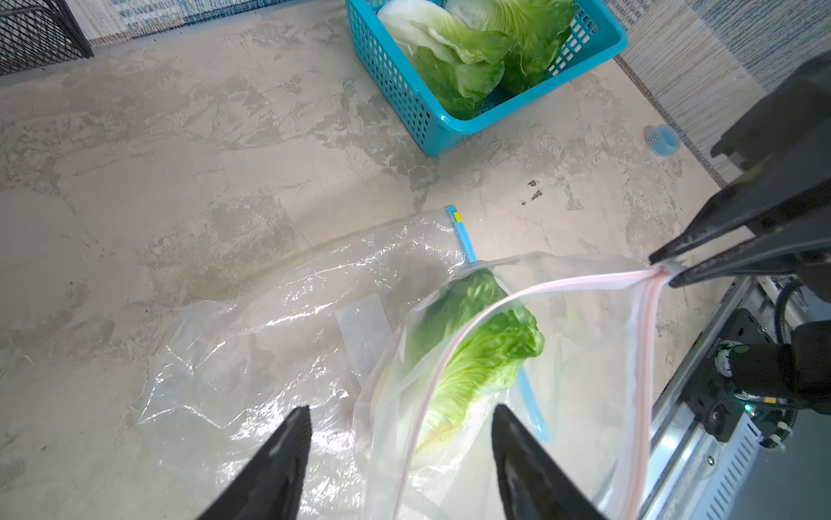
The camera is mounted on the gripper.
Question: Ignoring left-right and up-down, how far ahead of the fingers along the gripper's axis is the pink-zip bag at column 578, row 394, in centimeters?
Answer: 18.1 cm

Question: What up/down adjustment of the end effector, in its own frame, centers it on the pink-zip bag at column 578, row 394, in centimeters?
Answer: 21.7 cm down

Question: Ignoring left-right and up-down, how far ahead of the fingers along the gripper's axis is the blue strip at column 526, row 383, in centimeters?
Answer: 17.6 cm

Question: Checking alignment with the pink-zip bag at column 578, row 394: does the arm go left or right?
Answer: right

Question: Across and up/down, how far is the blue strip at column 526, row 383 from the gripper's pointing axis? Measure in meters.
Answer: 0.146 m right / 0.194 m down

